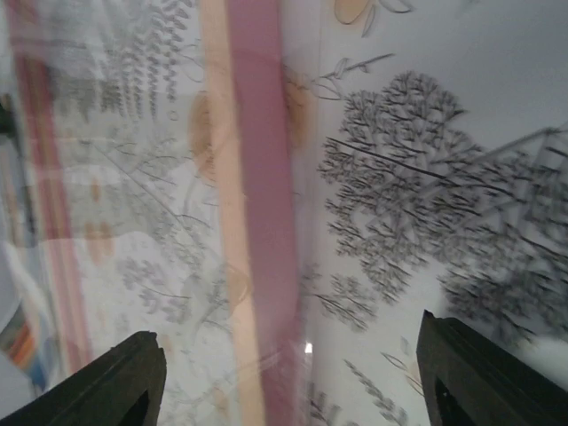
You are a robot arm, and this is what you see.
point (251,18) depth estimate ... 11.8 cm.
real distance point (118,134) to point (170,255) ... 8.8 cm.
nearer of point (170,255) and point (287,67) ... Point (287,67).
camera depth of point (261,106) ... 12.1 cm.
more distant of point (558,176) / point (118,134) ... Point (118,134).
point (153,376) camera depth ... 9.0 cm.
